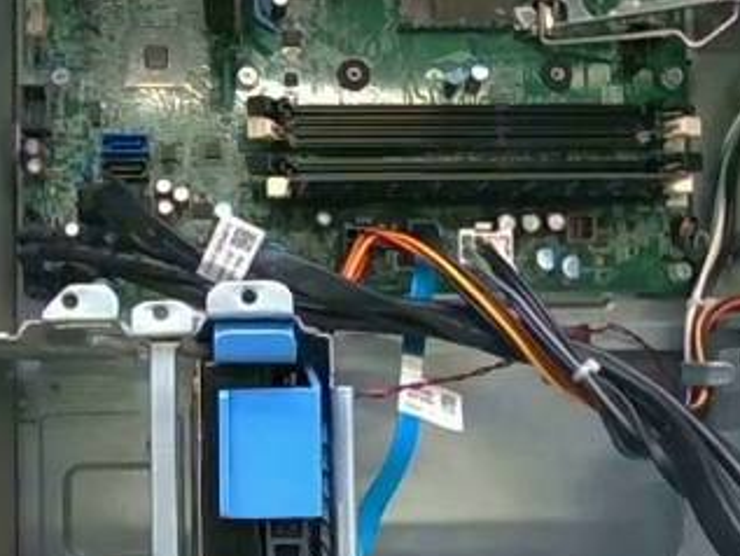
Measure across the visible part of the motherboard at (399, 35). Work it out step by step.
Physical size ≈ 22.5 cm
Endpoints: (22, 35), (657, 35)
Apparent size = 657 − 22 = 635 px
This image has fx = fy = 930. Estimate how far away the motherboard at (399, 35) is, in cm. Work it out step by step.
Depth = focal length × physical size ÷ apparent size = 930 × 22.5 ÷ 635 = 33.0 cm
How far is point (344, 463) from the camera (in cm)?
19.7
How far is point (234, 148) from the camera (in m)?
0.331
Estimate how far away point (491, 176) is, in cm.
30.9
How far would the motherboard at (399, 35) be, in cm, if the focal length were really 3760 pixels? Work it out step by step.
Depth = focal length × physical size ÷ apparent size = 3760 × 22.5 ÷ 635 = 133.2 cm
